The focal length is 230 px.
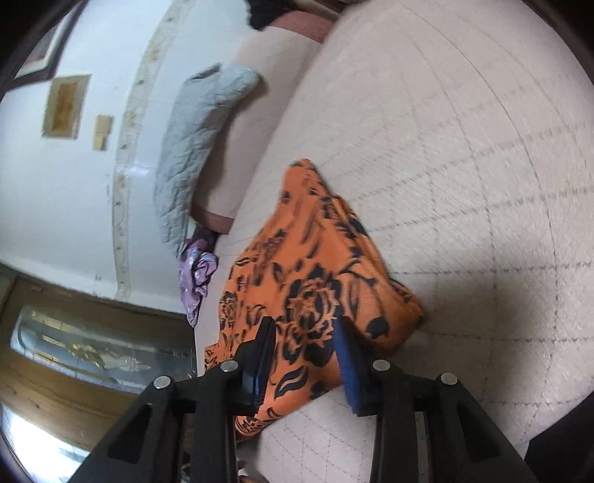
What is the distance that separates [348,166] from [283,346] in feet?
0.578

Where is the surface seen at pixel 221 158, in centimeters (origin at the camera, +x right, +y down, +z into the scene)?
(-23.5, -30.6, 59.9)

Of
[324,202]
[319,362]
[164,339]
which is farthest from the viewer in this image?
[164,339]

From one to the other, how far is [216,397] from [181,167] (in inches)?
26.12

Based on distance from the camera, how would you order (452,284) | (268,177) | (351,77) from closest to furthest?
(452,284)
(351,77)
(268,177)

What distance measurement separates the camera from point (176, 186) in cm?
58.3

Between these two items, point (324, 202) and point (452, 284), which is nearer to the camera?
point (452, 284)

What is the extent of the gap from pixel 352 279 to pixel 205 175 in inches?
26.11

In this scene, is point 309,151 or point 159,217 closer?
point 309,151

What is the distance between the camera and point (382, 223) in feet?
0.517

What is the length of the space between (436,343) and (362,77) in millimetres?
300

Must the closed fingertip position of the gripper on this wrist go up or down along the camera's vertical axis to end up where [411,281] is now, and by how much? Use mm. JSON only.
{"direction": "up", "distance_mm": 24}

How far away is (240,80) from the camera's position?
438 mm

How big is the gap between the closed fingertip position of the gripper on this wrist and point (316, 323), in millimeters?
11

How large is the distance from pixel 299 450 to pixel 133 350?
136.8cm

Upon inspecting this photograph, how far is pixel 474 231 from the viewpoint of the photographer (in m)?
0.094

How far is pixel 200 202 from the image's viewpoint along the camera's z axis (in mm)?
687

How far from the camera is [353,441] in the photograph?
0.406 ft

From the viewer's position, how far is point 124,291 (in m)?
1.212

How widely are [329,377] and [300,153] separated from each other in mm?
315

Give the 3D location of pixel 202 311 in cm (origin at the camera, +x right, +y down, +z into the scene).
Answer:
(-39.5, 20.3, 84.3)

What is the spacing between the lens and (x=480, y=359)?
0.076 m

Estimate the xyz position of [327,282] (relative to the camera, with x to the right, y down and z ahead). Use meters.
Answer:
(0.016, 0.013, 0.137)

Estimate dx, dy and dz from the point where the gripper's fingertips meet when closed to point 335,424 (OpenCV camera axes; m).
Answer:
(0.026, 0.091, 0.015)

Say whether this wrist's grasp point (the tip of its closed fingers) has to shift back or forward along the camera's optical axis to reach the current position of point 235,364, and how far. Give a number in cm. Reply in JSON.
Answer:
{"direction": "back", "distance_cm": 5.3}

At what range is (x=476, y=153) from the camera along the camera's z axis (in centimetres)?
9.4
